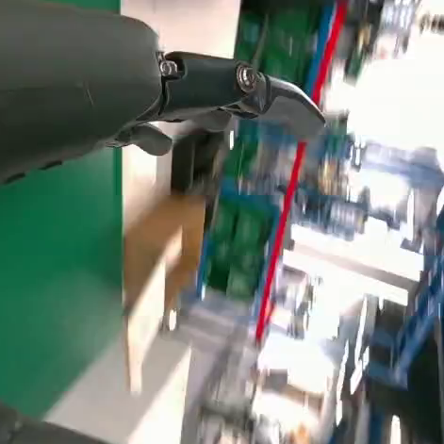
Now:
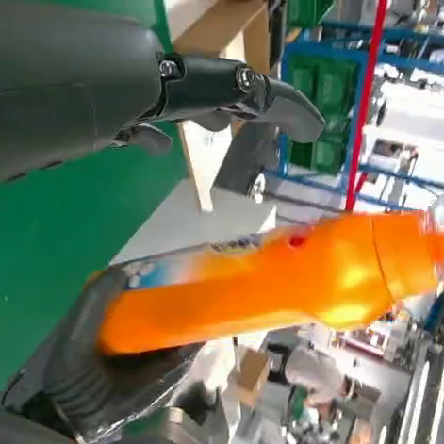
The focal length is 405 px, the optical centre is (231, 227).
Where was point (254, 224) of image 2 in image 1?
[170, 364]
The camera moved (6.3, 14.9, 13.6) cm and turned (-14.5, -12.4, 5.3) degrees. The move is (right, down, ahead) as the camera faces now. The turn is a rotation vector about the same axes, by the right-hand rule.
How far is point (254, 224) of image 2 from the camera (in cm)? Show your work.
Same point in image 1: (170, 364)
Lens distortion: small
Without the rotation = (170, 364) rotated by (14.5, 12.4, -5.3) degrees = (267, 257)
Parallax in y = 257 - 224 = 33 px
Pixels from centre = 257 - 227 = 30 px
Depth = (focal length · move down - pixels from centre · move ahead) / parallax = (405 · 14.9 - 30 · 13.6) / 33 = (6034.5 - 408) / 33 = 5626.5 / 33 = 170.5 cm
